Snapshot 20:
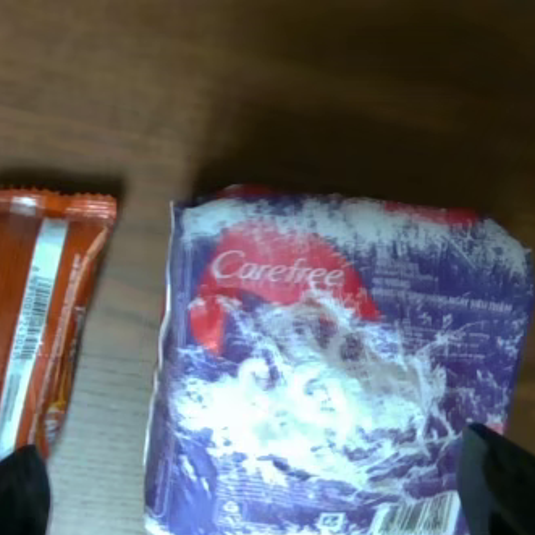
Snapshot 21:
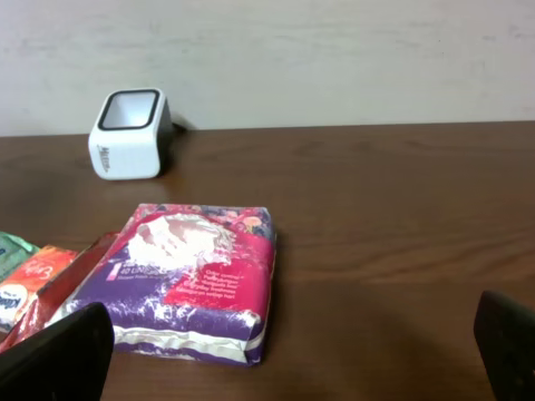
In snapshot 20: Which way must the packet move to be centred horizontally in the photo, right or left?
left
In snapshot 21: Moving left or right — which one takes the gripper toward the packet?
left
